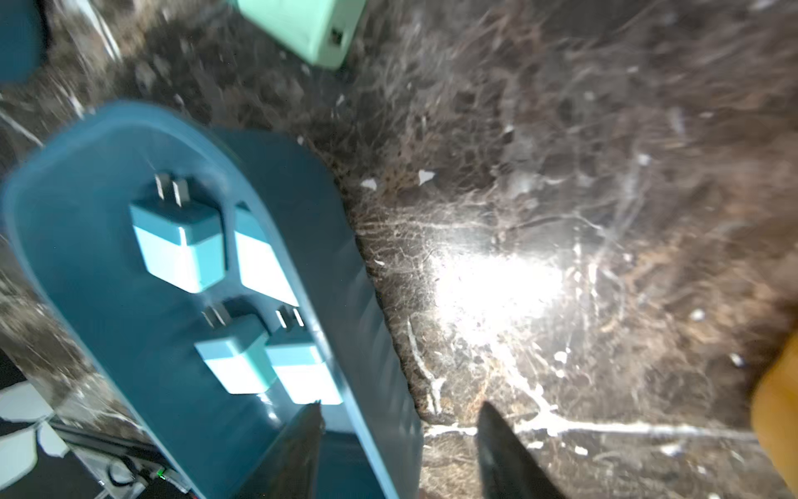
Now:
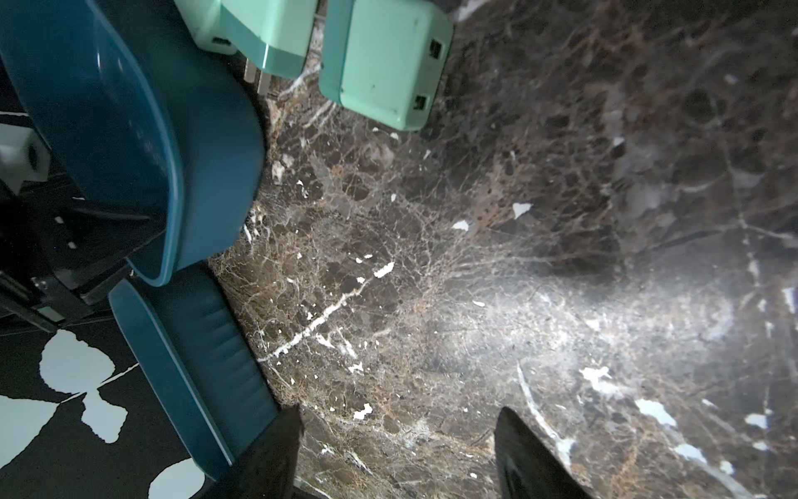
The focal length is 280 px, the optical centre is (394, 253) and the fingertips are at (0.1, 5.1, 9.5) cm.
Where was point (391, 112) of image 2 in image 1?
[303, 37]
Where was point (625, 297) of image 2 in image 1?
[496, 264]
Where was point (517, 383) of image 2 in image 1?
[405, 334]
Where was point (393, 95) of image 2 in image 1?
[306, 16]
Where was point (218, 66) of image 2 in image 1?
out of view
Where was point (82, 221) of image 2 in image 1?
out of view
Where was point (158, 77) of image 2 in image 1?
out of view
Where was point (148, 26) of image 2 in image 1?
out of view
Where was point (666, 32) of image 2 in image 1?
[557, 38]
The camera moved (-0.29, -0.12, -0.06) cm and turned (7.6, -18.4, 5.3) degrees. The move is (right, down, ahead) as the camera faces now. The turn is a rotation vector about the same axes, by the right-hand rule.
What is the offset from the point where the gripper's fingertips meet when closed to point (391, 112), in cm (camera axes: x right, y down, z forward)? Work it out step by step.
In image 1: (303, 37)
Lens distortion: small
Corrected for the turn = (303, 37) rotated by (-7.6, 18.4, -5.3) degrees = (384, 105)
Disparity in x = 384 - 391 = -7 px, too small to triangulate
Depth by eye ≈ 11.3 cm
Right of the camera ≈ -0.1 cm
Down from the camera ≈ -5.3 cm
Offset = (right, down, depth) - fingertips = (-0.1, -5.3, 11.3) - (0.1, 5.1, 9.5) = (-0.2, -10.4, 1.8) cm
Between the fingers? no
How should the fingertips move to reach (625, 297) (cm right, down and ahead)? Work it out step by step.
In image 1: (496, 264)
Lens distortion: small
Corrected for the turn = (496, 264) rotated by (-7.6, 18.4, -5.3) degrees = (621, 292)
Disparity in y = 292 - 297 = -5 px, too small to triangulate
Depth by eye ≈ 11.4 cm
Right of the camera ≈ 9.4 cm
Down from the camera ≈ 1.6 cm
Offset = (right, down, depth) - fingertips = (9.4, 1.6, 11.4) - (0.1, 5.1, 9.5) = (9.3, -3.5, 1.9) cm
Between the fingers? no
